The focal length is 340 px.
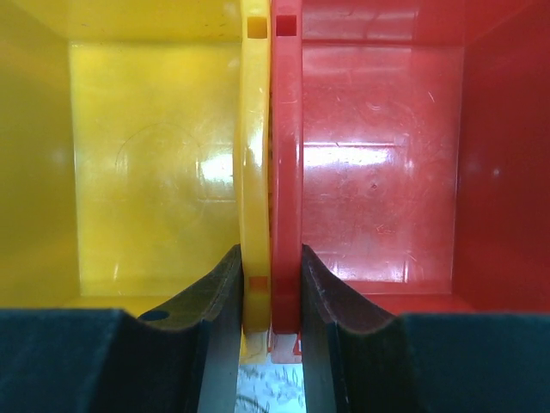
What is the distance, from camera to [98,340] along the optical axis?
3.3 centimetres

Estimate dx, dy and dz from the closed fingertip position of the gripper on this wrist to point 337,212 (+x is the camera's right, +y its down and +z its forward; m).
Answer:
(0.037, -0.018, 0.048)

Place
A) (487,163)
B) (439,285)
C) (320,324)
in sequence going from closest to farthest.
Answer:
(320,324), (487,163), (439,285)

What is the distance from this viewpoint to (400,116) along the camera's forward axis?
0.636ft

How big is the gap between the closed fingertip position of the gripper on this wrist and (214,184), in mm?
64

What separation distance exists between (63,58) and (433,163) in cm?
21.3

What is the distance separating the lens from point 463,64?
0.192m

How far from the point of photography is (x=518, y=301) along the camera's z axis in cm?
15.8

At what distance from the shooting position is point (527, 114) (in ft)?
0.496

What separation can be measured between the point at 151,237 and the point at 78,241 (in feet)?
0.134

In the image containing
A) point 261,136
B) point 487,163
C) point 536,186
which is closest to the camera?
point 261,136

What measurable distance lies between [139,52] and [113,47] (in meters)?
0.015

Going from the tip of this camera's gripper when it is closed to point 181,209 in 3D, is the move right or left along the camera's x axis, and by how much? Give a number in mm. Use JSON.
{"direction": "left", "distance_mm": 52}

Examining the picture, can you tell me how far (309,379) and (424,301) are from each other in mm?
130

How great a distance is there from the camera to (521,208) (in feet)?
0.513

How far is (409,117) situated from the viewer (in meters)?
0.194

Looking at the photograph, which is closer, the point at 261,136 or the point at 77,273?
the point at 261,136

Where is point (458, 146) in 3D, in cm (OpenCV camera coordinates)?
(10.8, -3.7, 19.7)

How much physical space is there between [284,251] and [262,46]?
0.235 ft

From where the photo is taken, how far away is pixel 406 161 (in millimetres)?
197

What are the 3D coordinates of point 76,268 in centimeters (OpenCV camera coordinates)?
(-11.2, 3.3, 19.0)

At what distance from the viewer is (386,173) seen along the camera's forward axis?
0.645ft

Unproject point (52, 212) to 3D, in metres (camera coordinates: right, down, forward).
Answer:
(-0.113, 0.001, 0.170)

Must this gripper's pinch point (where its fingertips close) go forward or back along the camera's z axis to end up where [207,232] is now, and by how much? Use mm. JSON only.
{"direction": "forward", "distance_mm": 45}

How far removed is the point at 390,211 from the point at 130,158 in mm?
153

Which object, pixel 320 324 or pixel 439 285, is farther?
pixel 439 285

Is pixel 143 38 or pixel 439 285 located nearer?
pixel 143 38
